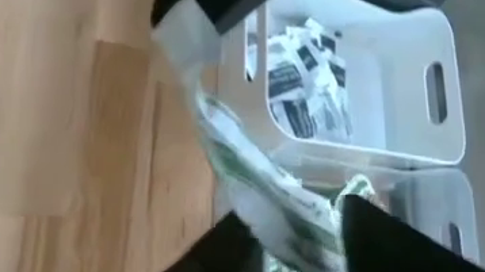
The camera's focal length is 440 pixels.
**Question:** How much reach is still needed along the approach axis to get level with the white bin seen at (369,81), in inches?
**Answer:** 12.5 inches.

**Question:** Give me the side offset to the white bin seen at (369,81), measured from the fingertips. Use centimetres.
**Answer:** Right: 8.7 centimetres.

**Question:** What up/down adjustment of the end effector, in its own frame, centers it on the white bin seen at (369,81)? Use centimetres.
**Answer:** Down: 4.6 centimetres.

